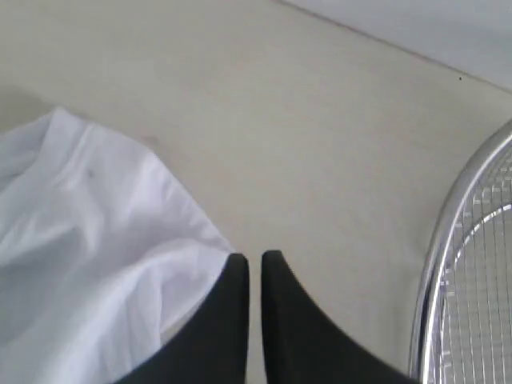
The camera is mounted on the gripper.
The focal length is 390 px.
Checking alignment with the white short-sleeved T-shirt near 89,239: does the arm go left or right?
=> left
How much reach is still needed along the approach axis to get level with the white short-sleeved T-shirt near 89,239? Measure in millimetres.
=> 80
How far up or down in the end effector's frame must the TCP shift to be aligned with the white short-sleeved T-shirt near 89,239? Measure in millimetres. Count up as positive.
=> -29
